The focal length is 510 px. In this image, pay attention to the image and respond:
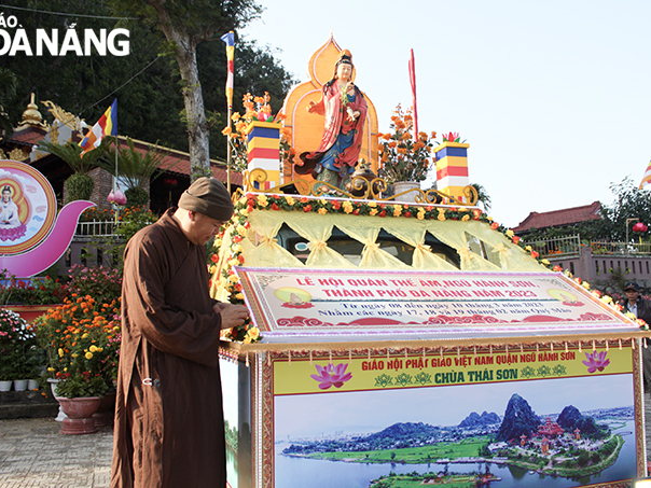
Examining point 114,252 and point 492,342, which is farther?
point 114,252

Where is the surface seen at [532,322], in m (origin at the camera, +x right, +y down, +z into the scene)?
(1.54, 0.58, 3.75)

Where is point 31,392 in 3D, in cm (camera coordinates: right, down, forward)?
(-432, 219, 752)

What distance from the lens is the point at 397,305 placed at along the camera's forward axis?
368 centimetres

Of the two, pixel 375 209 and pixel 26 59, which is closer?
pixel 375 209

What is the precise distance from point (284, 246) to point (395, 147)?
263 cm

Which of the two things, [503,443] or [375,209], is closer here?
[503,443]

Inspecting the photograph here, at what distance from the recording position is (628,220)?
22.5 metres

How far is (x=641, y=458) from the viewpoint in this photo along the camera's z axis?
3.97 m

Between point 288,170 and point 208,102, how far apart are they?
21615 mm

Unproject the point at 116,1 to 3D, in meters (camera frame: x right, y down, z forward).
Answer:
(-5.26, -6.11, 12.85)

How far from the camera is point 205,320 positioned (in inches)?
94.7

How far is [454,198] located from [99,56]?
2562cm

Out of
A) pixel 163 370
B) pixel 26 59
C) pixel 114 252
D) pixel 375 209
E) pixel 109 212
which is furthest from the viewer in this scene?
pixel 26 59

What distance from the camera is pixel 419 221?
497 centimetres

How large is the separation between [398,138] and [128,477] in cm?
525

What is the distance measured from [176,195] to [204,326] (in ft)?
66.9

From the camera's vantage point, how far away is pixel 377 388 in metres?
3.37

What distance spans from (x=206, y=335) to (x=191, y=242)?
0.50 metres

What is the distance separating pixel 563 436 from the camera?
3716 mm

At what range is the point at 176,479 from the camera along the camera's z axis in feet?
7.48

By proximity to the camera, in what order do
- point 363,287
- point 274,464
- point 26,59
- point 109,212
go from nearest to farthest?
point 274,464 → point 363,287 → point 109,212 → point 26,59

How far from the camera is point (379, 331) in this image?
3336mm
